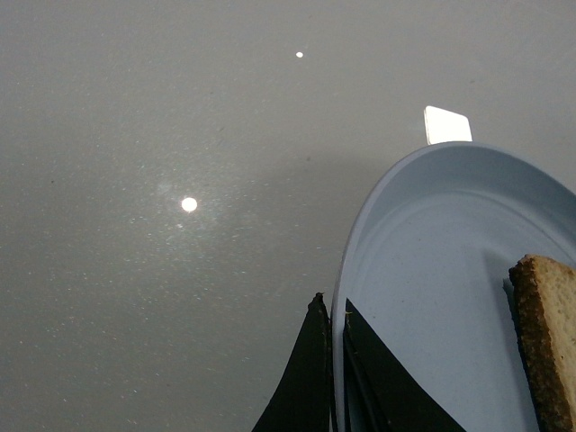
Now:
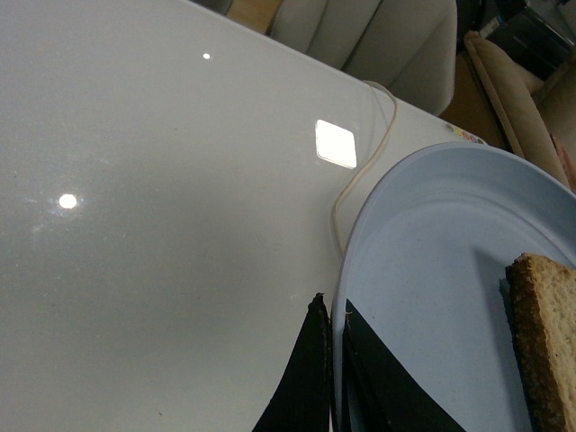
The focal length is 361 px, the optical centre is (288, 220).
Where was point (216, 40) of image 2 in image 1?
out of view
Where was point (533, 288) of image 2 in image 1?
moved
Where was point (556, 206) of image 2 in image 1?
moved
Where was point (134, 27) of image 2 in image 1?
out of view
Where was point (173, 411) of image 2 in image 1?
out of view
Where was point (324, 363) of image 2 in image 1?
on the gripper
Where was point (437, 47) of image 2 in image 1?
out of view
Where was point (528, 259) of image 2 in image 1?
moved
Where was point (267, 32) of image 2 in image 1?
out of view
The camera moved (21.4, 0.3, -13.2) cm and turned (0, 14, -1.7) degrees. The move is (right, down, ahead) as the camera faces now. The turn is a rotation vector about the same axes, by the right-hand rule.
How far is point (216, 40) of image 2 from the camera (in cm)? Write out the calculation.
Same point in image 1: out of view, so can't triangulate
Depth ≈ 55.7 cm
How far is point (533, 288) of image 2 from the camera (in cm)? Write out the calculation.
Same point in image 1: it moved, so can't triangulate
Depth ≈ 14.7 cm
